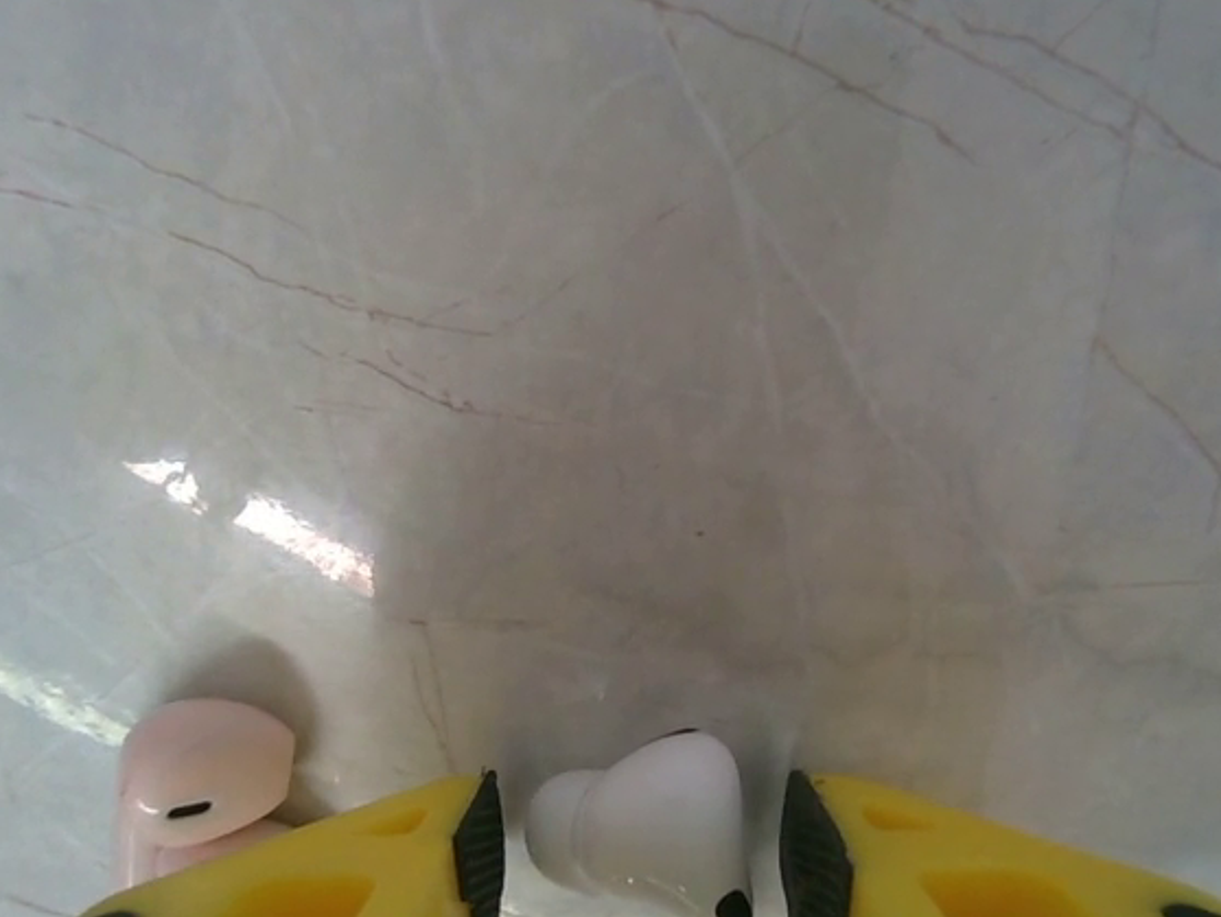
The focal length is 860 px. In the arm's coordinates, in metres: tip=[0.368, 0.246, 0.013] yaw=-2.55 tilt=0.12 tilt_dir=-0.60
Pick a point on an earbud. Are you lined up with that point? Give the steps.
Earbud: at (646, 830)
Where the gripper would land: (642, 819)
Gap right in the image ≈ 0.001 m
Gap up in the image ≈ 0.007 m
Image right, in the arm's axes = (cos(yaw), sin(yaw)) = (cos(-2.55), sin(-2.55)) = (-0.830, -0.558)
Image up, in the arm's axes = (-sin(yaw), cos(yaw)) = (0.558, -0.830)
Move = gap right × image right + gap up × image up = 0.001 × (-0.830, -0.558) + 0.007 × (0.558, -0.830) = (0.003, -0.006) m
Target = tip + move = (0.368, 0.246) + (0.003, -0.006) = (0.371, 0.240) m
Length of the move = √(0.003² + (-0.006)²) = 0.007 m
Lined up (within 0.02 m)? 0.007 < 0.02, so yes
